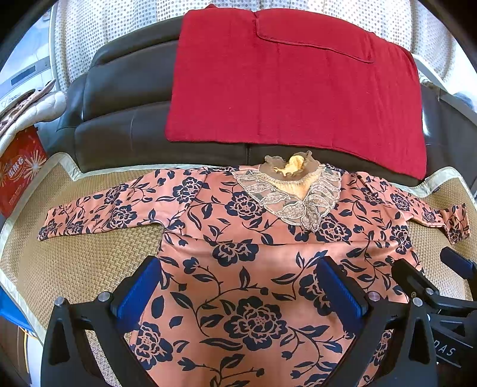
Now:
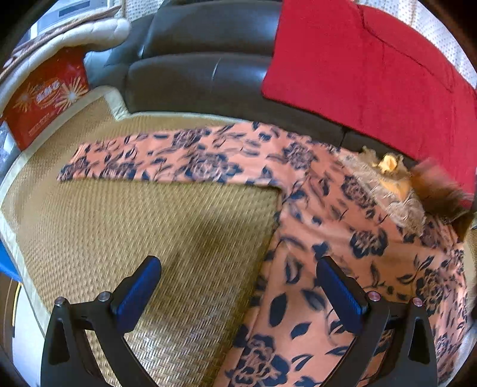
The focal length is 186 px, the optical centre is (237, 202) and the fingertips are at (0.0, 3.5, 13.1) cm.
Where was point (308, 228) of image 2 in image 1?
[178, 249]
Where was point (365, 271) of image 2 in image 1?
[233, 277]
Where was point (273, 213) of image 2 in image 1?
[159, 242]
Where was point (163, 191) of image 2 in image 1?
[98, 239]
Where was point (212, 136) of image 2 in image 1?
[127, 191]
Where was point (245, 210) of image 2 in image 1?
[140, 243]
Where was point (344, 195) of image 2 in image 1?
[227, 213]
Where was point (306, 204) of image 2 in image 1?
[181, 230]
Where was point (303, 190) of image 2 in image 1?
[181, 219]
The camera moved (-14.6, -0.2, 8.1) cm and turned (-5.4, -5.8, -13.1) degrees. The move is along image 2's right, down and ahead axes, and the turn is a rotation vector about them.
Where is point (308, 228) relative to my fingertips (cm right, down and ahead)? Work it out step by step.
Same point in image 1: (178, 249)
Lens distortion: too large to triangulate
Depth ≈ 19.0 cm
Right of the camera ≈ 7.7 cm
Down from the camera ≈ 2.9 cm
Offset = (right, down, depth) - fingertips = (7.7, 2.9, 19.0) - (0.0, 3.5, 13.1) = (7.7, -0.6, 5.9) cm
Between the fingers? no
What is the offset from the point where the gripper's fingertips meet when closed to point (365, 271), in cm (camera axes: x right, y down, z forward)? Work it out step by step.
Same point in image 1: (233, 277)
Lens distortion: too large to triangulate
Depth ≈ 15.9 cm
Right of the camera ≈ 14.1 cm
Down from the camera ≈ 7.7 cm
Offset = (right, down, depth) - fingertips = (14.1, 7.7, 15.9) - (0.0, 3.5, 13.1) = (14.1, 4.2, 2.8) cm
Between the fingers? no
